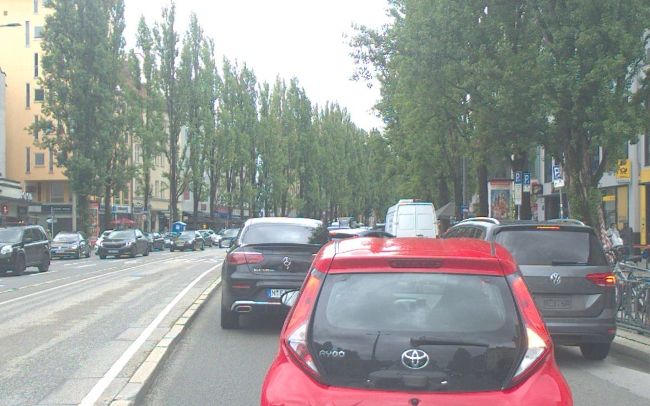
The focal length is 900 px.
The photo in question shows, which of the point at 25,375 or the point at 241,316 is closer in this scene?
the point at 25,375

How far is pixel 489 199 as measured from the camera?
152 ft

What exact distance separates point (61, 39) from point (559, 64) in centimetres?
5143

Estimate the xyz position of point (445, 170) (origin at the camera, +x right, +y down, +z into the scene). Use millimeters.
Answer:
(7136, -1852, 53483)

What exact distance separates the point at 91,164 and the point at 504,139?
156 ft

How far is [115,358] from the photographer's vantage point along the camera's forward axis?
31.2 feet

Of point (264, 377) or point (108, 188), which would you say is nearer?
point (264, 377)

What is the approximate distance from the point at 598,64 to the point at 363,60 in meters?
8.81

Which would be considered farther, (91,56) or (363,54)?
(91,56)

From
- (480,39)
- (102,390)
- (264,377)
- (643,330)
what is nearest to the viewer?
(102,390)

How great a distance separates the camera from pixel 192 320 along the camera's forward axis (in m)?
13.5

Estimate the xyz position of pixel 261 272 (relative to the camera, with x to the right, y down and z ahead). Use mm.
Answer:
(-875, 915, 12361)

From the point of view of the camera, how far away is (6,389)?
25.5ft

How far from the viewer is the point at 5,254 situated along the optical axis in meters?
30.0

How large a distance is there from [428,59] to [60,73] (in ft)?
163

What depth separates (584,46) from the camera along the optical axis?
27.3 m

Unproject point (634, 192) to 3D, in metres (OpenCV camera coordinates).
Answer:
(15.64, -0.50, 45.86)

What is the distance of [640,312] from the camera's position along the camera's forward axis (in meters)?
12.6

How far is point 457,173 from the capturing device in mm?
53844

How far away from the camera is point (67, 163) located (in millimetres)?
75247

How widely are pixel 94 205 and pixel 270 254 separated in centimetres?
6707

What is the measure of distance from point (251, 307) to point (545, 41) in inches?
876

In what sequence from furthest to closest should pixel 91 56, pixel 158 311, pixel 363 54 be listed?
pixel 91 56, pixel 363 54, pixel 158 311
